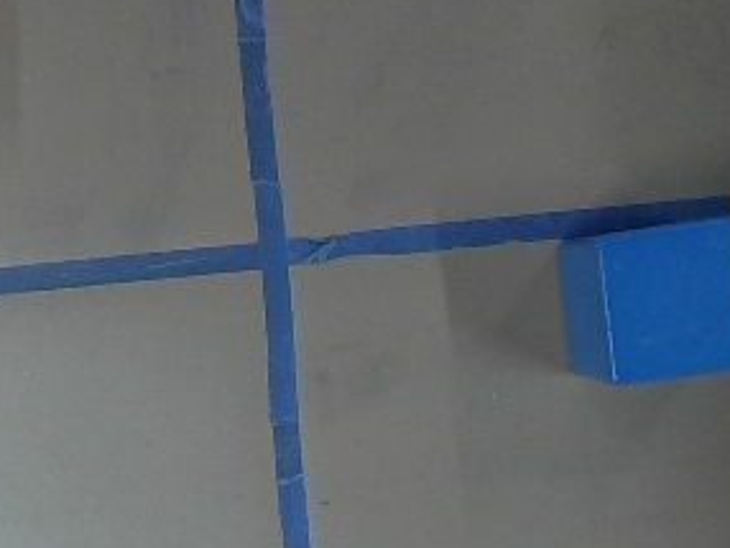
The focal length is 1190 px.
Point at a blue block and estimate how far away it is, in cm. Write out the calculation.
Pixel: (659, 299)
Edge pixels: (652, 227), (673, 379)
Size in pixels = √((673 − 652)² + (379 − 227)²) = 153 px
Physical size ≈ 4.9 cm
Depth = focal length × physical size ÷ size in pixels = 1190 × 4.9 ÷ 153 = 38.1 cm
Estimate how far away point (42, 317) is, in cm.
44.2
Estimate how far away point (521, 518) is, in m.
0.44
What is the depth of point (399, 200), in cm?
43.1
